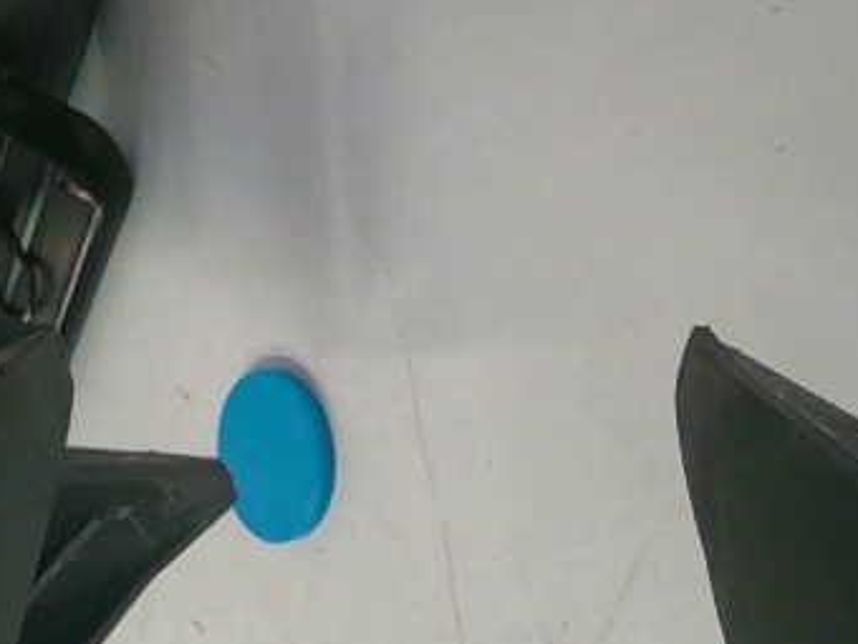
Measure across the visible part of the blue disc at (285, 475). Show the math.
Actual size ≈ 5.1 cm
Edges: (255, 368), (304, 538)
Size in pixels = √((304 - 255)² + (538 - 368)²) = 177 px
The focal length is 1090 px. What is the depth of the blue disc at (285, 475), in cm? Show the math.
Distance = focal length × actual size / size in pixels = 1090 × 5.1 / 177 = 31.4 cm
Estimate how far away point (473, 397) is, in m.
0.264
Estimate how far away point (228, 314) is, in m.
0.339
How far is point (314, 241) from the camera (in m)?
0.308
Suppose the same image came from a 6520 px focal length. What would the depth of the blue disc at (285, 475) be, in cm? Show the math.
Distance = focal length × actual size / size in pixels = 6520 × 5.1 / 177 = 187.9 cm
